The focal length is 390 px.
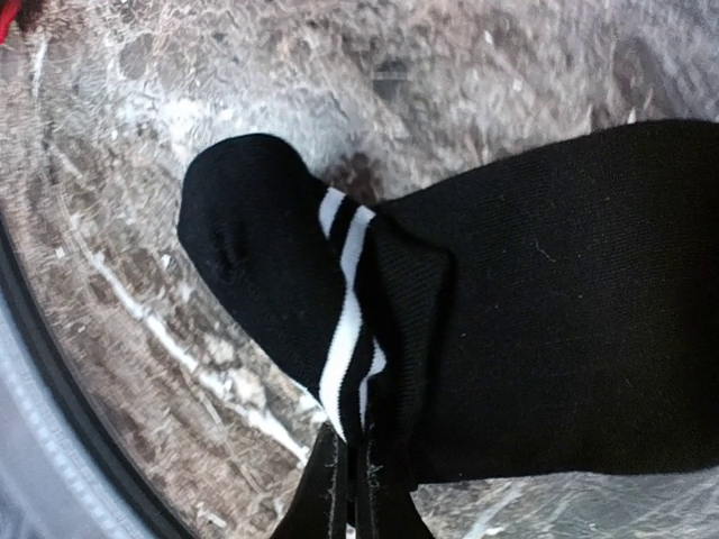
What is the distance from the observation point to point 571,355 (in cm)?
6.7

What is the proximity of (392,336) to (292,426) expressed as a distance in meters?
0.051

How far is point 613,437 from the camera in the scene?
0.065 meters

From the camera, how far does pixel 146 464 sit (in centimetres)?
14.4

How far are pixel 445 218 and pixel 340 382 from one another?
3.8 centimetres

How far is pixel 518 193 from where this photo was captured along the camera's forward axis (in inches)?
2.67

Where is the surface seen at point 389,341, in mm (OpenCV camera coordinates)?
(8, 15, 76)

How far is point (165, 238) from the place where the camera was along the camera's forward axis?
0.107 metres

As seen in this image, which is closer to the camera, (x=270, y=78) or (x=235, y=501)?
(x=270, y=78)

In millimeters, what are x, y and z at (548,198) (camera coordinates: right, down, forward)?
(38, -13, 65)

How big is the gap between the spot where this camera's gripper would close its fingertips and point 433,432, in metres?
0.029

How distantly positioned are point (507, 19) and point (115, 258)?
0.445ft

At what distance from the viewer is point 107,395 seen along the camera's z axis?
141 millimetres

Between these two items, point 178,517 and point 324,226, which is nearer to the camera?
point 324,226

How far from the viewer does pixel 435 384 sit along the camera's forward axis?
0.251 ft

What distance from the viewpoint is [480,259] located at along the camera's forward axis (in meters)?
0.072

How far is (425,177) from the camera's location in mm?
78

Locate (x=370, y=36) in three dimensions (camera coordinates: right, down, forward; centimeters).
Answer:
(0.5, -5.1, 7.4)

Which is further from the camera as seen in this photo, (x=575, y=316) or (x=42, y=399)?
(x=42, y=399)

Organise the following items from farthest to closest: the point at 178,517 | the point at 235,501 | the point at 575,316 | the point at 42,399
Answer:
the point at 42,399
the point at 178,517
the point at 235,501
the point at 575,316

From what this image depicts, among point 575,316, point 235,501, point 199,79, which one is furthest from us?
point 235,501

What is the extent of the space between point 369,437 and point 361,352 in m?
0.020

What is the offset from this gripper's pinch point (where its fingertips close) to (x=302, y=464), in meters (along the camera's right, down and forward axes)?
(-0.015, 0.009, 0.015)

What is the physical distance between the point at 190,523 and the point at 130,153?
163 millimetres

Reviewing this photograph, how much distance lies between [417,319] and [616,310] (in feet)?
0.132

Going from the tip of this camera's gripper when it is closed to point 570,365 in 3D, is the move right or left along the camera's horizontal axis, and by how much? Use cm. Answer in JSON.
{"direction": "right", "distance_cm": 4.4}

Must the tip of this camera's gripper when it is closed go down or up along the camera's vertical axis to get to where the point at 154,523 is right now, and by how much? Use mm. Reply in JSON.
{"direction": "down", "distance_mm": 88}
